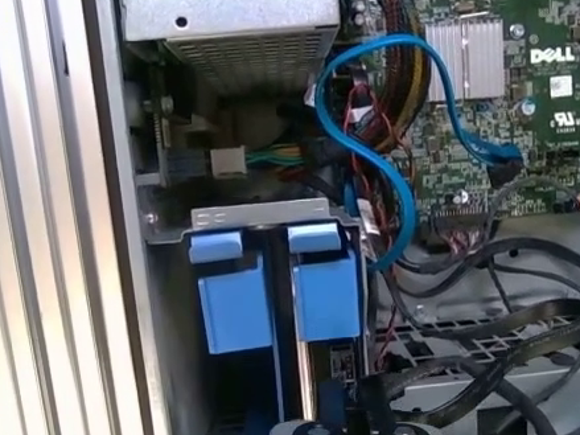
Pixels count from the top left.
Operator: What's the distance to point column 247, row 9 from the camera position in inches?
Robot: Approximately 6 in.
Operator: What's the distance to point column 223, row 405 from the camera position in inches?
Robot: Approximately 10 in.
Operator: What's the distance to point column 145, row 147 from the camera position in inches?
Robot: Approximately 7 in.
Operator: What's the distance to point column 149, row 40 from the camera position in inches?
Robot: Approximately 6 in.
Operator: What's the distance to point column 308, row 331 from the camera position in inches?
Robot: Approximately 7 in.
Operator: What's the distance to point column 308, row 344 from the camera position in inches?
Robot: Approximately 7 in.
